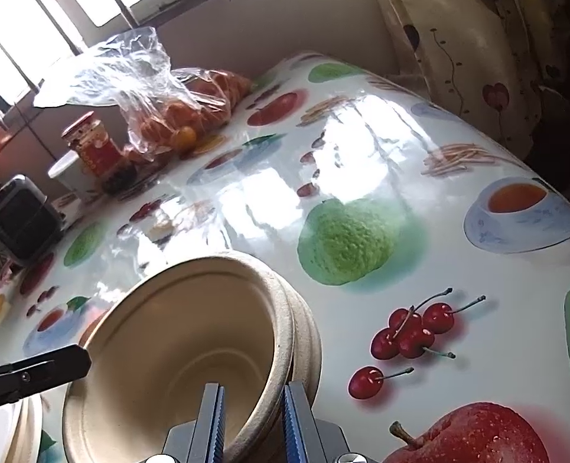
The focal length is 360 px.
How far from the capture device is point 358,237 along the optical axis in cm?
25.2

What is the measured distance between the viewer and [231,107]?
0.577 meters

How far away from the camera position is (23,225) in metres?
0.490

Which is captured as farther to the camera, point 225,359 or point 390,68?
point 390,68

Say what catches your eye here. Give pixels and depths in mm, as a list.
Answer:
- bowls (182, 354): 189 mm

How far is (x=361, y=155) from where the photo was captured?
0.323 m

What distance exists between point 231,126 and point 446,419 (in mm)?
491

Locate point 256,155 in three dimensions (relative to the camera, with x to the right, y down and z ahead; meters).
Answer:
(-0.032, -0.089, 0.419)

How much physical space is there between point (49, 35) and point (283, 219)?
75.9 centimetres

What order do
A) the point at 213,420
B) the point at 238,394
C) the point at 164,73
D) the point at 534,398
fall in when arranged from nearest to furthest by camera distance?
the point at 213,420
the point at 534,398
the point at 238,394
the point at 164,73

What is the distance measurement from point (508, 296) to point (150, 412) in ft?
0.674

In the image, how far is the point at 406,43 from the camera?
0.657 meters

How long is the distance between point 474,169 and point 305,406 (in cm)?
22.3

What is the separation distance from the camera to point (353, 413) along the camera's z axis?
0.163 meters

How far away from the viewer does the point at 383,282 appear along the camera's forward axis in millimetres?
214

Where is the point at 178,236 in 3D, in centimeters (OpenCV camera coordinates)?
(-10.6, 0.3, 35.6)

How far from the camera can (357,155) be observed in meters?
0.326

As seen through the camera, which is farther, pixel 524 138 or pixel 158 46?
pixel 158 46
